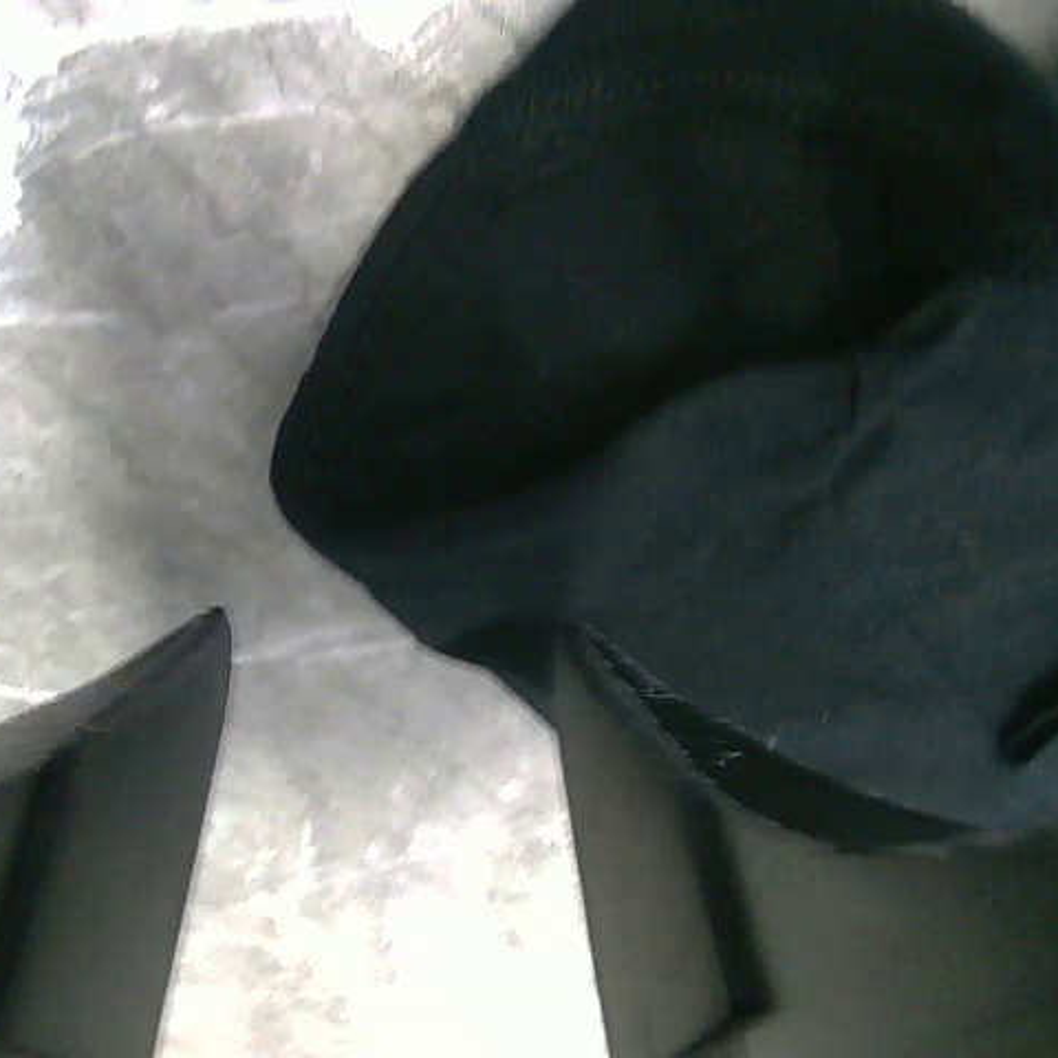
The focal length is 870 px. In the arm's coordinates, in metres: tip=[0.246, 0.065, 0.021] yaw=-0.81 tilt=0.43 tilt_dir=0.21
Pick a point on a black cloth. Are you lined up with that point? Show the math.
Black cloth: pixel (715, 331)
Going straight down, the gripper lands at: (383, 616)
Gap right in the picture: about 0.053 m
Gap up in the picture: about 0.050 m
Picture right, in the arm's axes = (cos(yaw), sin(yaw)) = (cos(-0.81), sin(-0.81)) = (0.689, -0.724)
Picture up, in the arm's axes = (-sin(yaw), cos(yaw)) = (0.724, 0.689)
Move = gap right * picture right + gap up * picture up = 0.053 * (0.689, -0.724) + 0.050 * (0.724, 0.689) = (0.073, -0.004) m
Target = tip + move = (0.246, 0.065) + (0.073, -0.004) = (0.319, 0.061) m
Length of the move = sqrt(0.073^2 + (-0.004)^2) = 0.073 m
Lined up (within 0.02 m)? 0.073 >= 0.02, so no
